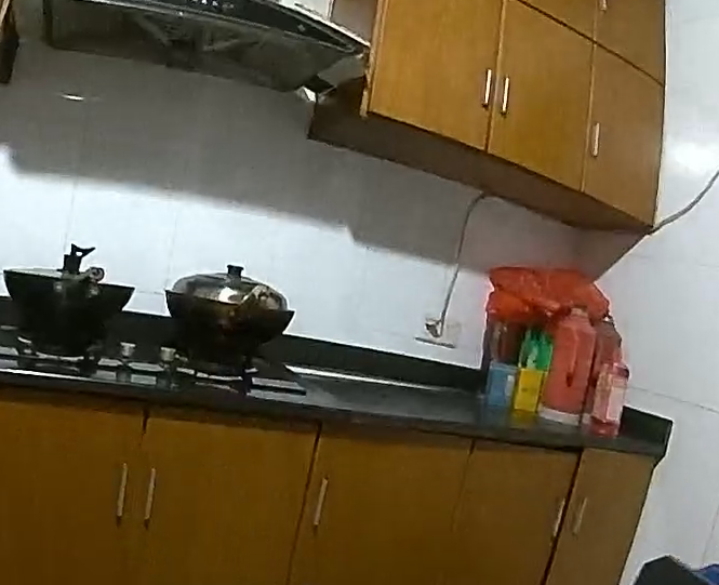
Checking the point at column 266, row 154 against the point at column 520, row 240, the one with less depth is the point at column 266, row 154.
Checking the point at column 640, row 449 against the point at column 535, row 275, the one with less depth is the point at column 640, row 449.
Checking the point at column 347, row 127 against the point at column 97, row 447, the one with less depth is the point at column 97, row 447.
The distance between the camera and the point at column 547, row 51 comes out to 1.96 metres.
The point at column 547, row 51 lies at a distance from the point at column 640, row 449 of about 1.25 metres.
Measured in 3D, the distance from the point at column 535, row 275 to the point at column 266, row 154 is 1.01 metres.
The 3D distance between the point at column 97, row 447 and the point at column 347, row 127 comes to 1.12 metres.
